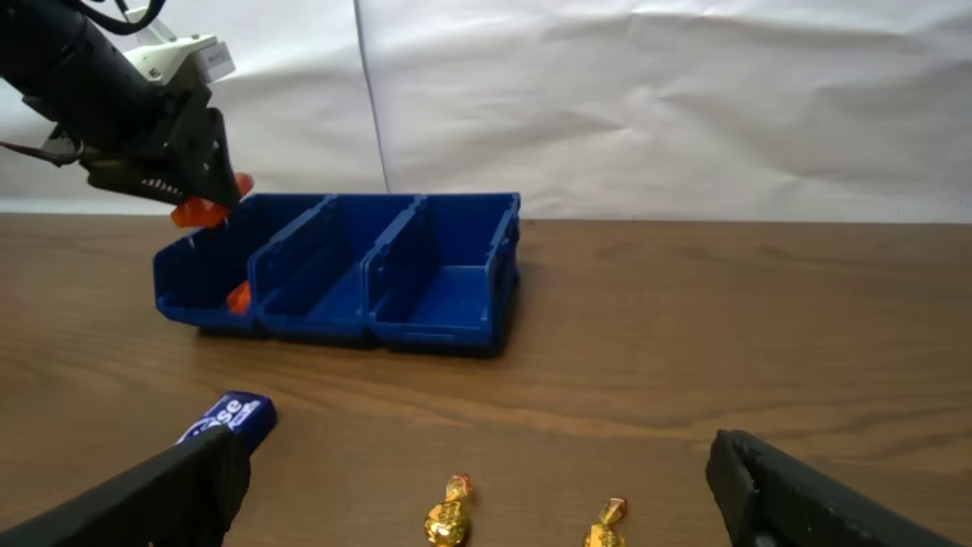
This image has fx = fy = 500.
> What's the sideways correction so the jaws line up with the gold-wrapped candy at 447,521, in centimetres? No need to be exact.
The lateral move that lines the hand up with the gold-wrapped candy at 447,521 is 2cm to the left.
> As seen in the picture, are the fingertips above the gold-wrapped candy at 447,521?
Yes.
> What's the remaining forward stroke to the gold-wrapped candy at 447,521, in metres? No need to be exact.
The approach-axis offset between the TCP and the gold-wrapped candy at 447,521 is 0.09m.
